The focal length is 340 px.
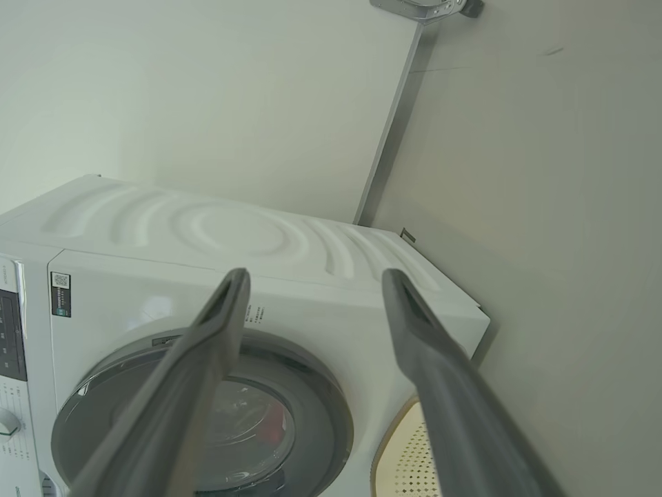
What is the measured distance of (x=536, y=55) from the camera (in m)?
0.698

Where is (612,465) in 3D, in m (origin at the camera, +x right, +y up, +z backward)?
(0.347, -0.266, -0.410)

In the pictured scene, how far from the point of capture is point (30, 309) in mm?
398

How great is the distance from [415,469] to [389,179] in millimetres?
845

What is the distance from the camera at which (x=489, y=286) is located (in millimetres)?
668

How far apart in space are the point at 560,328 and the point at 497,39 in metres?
0.657

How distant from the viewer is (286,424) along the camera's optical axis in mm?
598

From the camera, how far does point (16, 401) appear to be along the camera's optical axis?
0.439 meters

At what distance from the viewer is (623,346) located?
439 mm

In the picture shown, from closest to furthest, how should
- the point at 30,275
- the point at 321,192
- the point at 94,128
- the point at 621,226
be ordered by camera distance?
1. the point at 30,275
2. the point at 621,226
3. the point at 94,128
4. the point at 321,192

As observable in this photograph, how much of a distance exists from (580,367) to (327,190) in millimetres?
797

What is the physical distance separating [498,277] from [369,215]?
60.9 cm

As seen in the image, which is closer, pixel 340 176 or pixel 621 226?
pixel 621 226

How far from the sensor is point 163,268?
0.456 m

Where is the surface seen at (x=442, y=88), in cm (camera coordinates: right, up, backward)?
(30.2, 43.7, -98.7)

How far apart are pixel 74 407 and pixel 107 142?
0.686 meters

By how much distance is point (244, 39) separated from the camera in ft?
2.871

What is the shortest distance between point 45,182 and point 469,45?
1.134 metres

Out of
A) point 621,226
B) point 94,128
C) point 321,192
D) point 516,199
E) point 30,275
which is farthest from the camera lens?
point 321,192

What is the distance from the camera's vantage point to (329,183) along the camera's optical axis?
1094 mm

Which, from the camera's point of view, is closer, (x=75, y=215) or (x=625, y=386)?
(x=625, y=386)

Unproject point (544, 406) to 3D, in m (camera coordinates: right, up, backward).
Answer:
(0.319, -0.236, -0.511)

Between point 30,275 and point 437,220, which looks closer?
point 30,275
